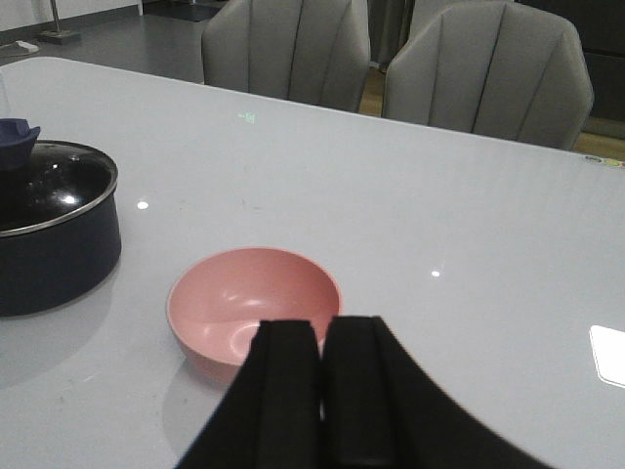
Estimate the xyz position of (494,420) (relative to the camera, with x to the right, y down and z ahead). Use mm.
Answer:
(142, 151, 372)

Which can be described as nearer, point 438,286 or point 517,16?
point 438,286

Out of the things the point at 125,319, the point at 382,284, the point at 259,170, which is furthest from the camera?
the point at 259,170

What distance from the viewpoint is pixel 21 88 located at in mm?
886

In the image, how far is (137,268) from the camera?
0.489 meters

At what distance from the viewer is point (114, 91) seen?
913 millimetres

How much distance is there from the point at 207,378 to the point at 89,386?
8.8cm

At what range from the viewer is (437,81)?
4.151ft

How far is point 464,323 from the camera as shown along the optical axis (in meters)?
0.459

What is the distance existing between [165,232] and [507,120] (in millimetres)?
1011

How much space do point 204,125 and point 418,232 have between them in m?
0.421

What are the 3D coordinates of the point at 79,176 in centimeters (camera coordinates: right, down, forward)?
(-21.6, -4.4, 45.6)

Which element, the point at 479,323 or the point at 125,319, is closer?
the point at 125,319

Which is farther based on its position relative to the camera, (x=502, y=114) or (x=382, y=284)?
(x=502, y=114)

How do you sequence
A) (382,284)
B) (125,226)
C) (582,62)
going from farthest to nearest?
(582,62) > (125,226) > (382,284)

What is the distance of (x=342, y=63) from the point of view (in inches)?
51.19

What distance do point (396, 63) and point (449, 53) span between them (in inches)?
5.89

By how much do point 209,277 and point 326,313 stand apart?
0.344 feet

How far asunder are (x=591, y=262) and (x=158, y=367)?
486 mm

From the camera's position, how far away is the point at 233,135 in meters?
0.787

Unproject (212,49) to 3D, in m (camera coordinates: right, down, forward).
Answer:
(-0.269, -0.485, 1.348)

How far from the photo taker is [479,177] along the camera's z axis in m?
0.728

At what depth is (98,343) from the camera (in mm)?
404
